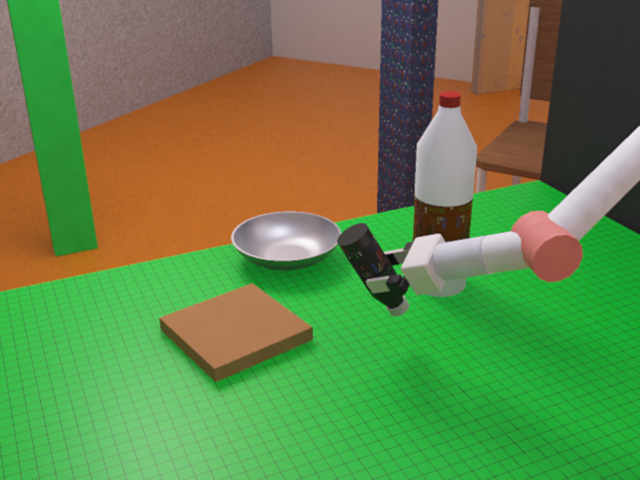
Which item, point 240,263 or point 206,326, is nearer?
point 206,326

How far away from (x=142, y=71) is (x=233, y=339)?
339.1cm

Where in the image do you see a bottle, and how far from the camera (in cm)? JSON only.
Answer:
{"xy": [370, 264], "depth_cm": 103.2}

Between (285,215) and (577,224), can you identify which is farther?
(285,215)

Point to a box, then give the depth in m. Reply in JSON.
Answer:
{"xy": [235, 331], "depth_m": 1.104}

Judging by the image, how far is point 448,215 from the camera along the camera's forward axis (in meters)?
1.161

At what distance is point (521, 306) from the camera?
1.197 m

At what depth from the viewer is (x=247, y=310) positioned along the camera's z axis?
1.153 metres

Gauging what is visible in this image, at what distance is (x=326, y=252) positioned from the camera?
1273mm

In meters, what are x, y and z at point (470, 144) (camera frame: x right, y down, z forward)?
(0.217, -0.138, 1.133)

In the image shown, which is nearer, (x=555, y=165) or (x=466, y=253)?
(x=466, y=253)

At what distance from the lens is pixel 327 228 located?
1375mm

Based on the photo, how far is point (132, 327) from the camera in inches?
45.57

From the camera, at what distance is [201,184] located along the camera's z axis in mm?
3293

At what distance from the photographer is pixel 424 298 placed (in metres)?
1.221

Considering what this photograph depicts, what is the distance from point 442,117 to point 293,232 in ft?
1.280

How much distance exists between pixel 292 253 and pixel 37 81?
4.875 ft

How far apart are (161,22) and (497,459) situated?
3.793m

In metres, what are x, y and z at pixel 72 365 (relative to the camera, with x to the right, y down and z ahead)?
(-0.339, 0.172, 1.075)
